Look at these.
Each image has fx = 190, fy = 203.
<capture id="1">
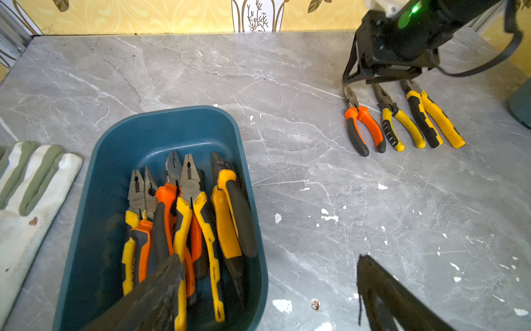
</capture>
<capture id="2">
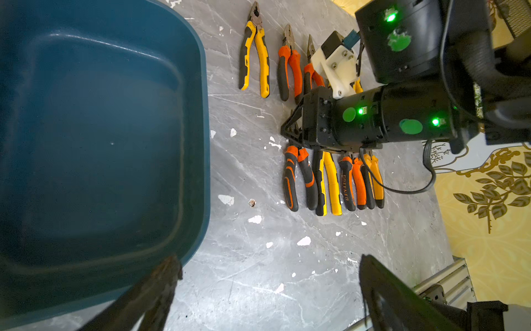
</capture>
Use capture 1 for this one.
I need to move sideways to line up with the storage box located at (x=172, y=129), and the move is 13.3 cm to the left.
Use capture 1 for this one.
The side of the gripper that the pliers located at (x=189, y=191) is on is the left.
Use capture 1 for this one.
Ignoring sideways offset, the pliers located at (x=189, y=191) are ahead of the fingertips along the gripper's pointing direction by 11.8 cm.
